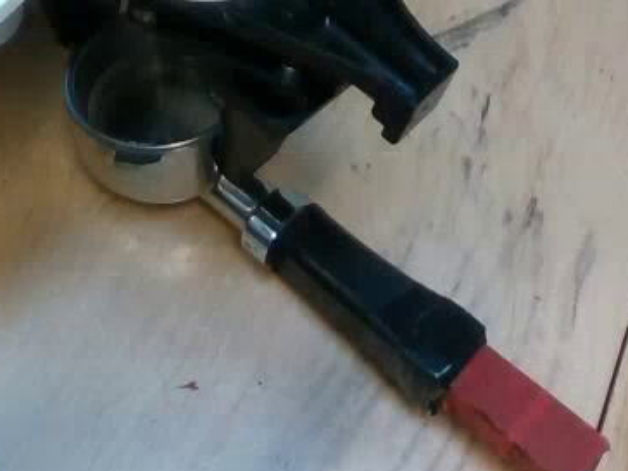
viewer distance to the pale wooden table seen at (102, 366) (cm): 33
point-to-point distance the pale wooden table seen at (102, 366)–the holder seen at (352, 306) (cm): 8
distance camera to the holder seen at (352, 306) (cm): 32
the surface at (178, 145) depth from viewpoint (cm): 31
camera depth of the surface at (25, 204) (cm): 35
